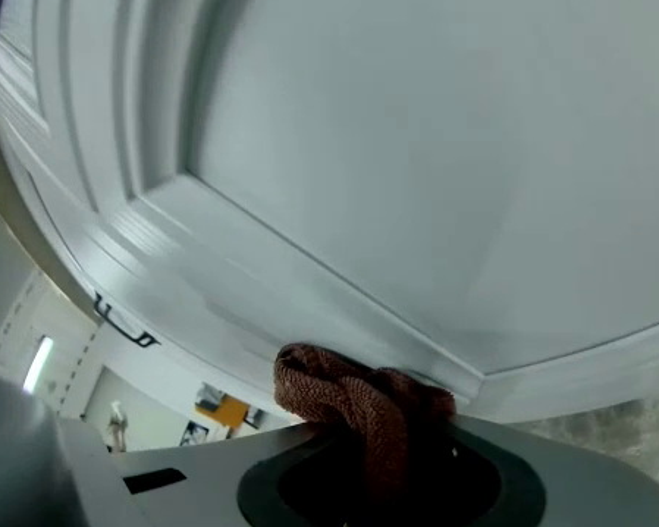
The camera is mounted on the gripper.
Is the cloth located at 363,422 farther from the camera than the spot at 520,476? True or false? True
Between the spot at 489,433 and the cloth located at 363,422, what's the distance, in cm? ~5.0 cm
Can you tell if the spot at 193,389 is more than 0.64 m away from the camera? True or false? True
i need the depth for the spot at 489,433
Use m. 0.052 m or so.
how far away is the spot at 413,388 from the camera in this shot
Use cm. About 8.2 cm.
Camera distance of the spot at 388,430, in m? 0.069 m.
